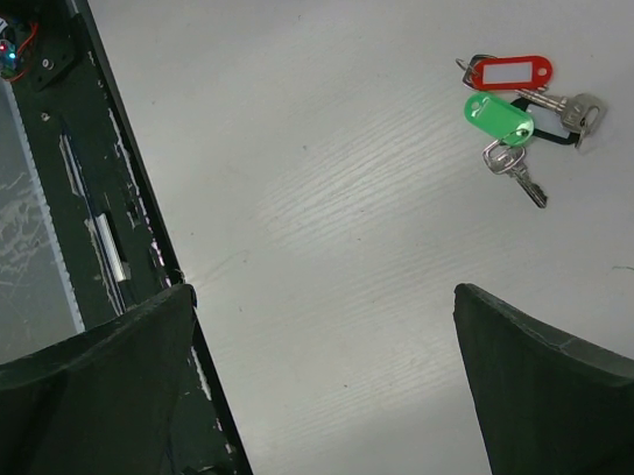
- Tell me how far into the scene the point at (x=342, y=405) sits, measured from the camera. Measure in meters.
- 0.334 m.
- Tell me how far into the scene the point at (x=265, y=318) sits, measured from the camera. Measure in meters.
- 0.364 m.
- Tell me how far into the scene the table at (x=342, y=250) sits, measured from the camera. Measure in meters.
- 0.339 m.
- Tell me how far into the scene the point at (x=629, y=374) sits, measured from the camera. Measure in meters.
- 0.076 m.
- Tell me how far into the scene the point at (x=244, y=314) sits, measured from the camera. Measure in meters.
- 0.373 m.
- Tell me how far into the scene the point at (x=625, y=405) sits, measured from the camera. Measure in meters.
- 0.063 m.
